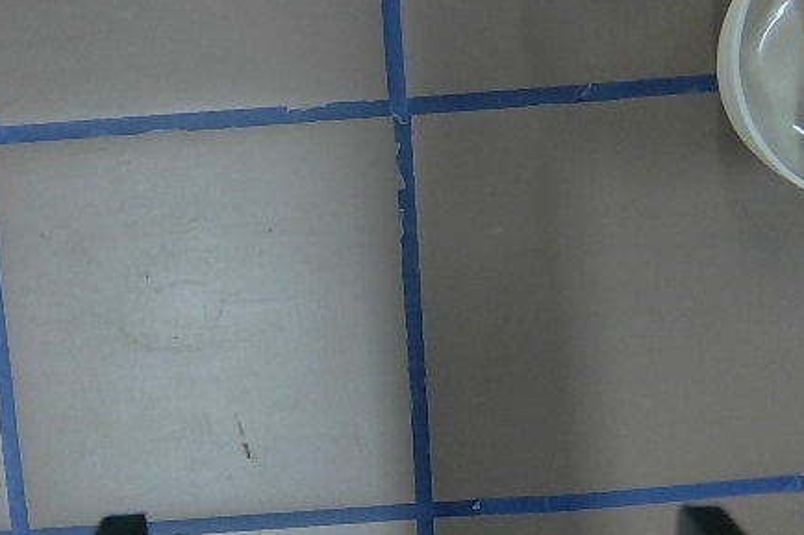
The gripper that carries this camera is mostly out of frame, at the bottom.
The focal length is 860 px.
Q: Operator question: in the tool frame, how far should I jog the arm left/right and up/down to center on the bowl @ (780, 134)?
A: right 23.1 centimeters / up 6.9 centimeters
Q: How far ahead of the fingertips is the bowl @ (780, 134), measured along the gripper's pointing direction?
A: 33.1 centimeters
